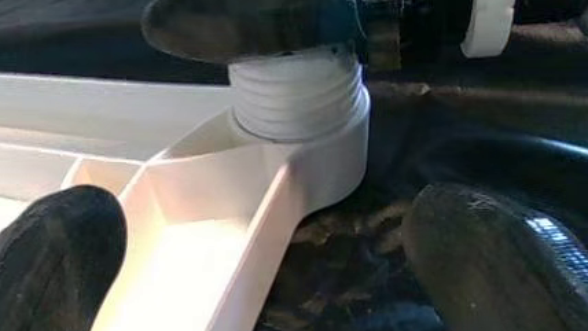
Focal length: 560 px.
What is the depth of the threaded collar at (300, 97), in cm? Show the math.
Real size ≈ 4.9 cm
Endpoints: (231, 109), (365, 86)
Size in pixels = sqrt((365 - 231)^2 + (109 - 86)^2) = 136 px
Distance from the camera = focal length * real size / size in pixels = 560 * 4.9 / 136 = 20.2 cm
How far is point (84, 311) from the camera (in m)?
0.084
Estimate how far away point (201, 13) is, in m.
0.157
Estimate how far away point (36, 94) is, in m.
0.278
